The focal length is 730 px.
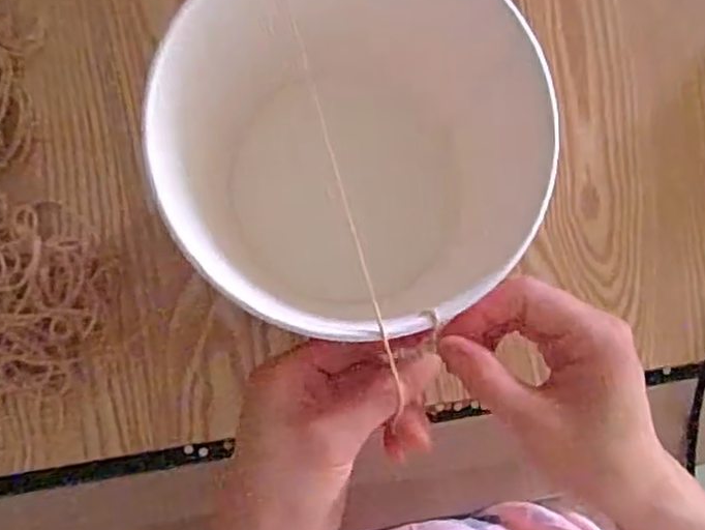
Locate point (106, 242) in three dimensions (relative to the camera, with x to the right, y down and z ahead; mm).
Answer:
(-136, -10, 432)

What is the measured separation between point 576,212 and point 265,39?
20.9 cm

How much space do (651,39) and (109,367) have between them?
373 millimetres

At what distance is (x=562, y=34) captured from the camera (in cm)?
44.2

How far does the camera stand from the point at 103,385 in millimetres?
420

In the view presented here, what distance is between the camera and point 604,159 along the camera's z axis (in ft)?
1.429

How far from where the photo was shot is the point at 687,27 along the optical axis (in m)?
0.445

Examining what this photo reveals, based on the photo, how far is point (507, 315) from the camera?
0.998 ft

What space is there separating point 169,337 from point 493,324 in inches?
8.03

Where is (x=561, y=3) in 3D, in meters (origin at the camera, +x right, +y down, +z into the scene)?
(0.128, -0.153, 0.444)

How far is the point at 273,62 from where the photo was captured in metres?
0.338

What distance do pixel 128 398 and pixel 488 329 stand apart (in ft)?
0.727

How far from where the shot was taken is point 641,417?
0.986ft

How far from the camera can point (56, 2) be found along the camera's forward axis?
0.438 m

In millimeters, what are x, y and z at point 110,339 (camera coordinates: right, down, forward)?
(-133, 44, 423)

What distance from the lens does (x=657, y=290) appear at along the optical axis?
42.9cm
